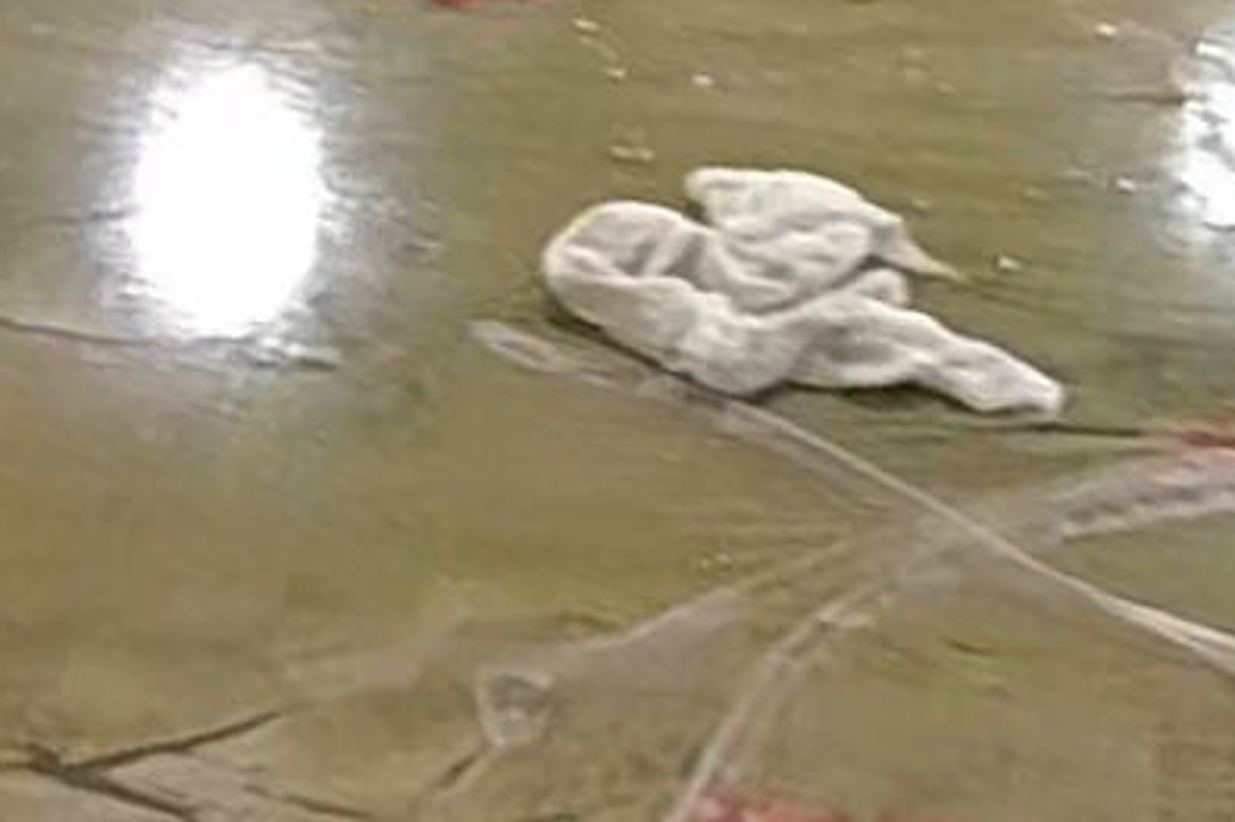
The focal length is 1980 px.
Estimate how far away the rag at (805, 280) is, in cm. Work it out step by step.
Endpoints: (543, 251), (1067, 400)
Physical size ~ 15.1 cm
Size in the image = sqrt((1067 - 543)**2 + (400 - 251)**2) = 545 px
Distance = focal length * physical size / size in the image = 1980 * 15.1 / 545 = 54.9 cm
